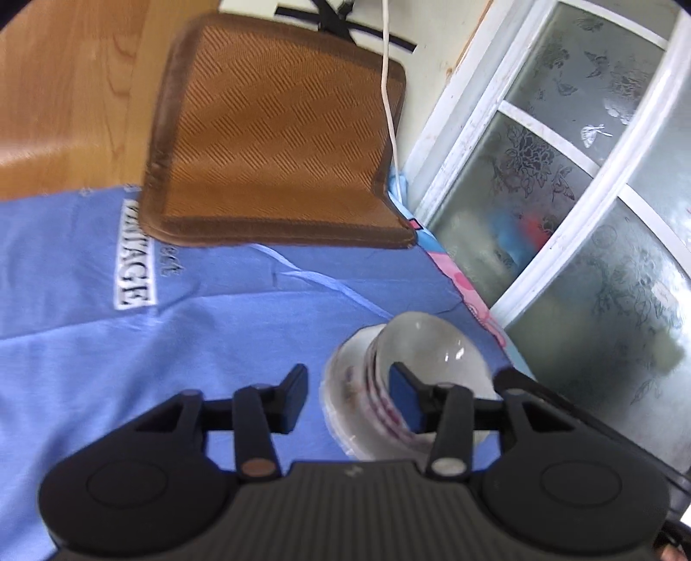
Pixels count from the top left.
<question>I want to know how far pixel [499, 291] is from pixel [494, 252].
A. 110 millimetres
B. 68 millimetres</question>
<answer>B.</answer>
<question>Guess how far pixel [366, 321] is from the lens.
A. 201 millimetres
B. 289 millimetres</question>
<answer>B.</answer>
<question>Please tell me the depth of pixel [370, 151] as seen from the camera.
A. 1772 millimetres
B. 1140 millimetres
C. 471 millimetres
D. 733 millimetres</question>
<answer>C.</answer>
